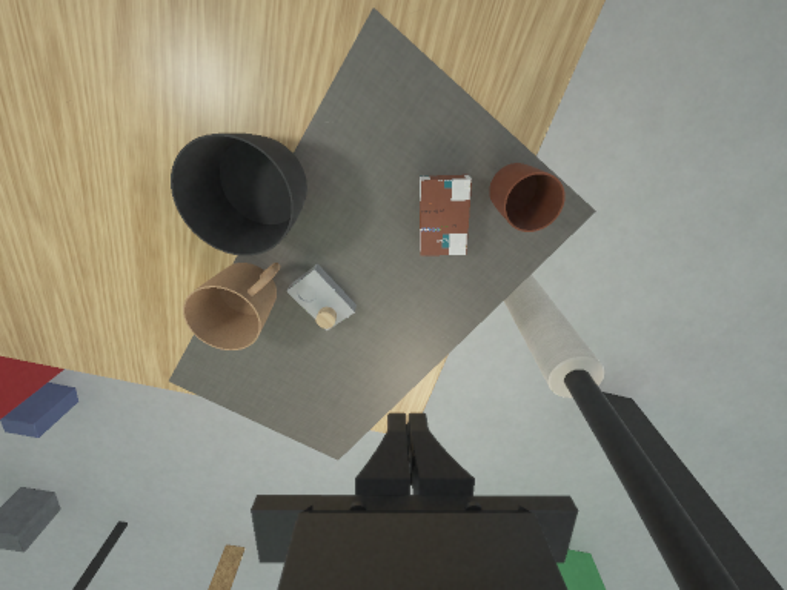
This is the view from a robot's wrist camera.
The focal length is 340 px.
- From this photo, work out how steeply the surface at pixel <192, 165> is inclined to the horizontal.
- 86 deg
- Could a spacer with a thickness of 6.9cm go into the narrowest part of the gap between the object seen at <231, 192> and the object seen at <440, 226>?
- yes
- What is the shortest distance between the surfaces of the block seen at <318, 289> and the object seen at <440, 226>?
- 13.1cm
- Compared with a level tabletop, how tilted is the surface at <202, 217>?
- 87 deg
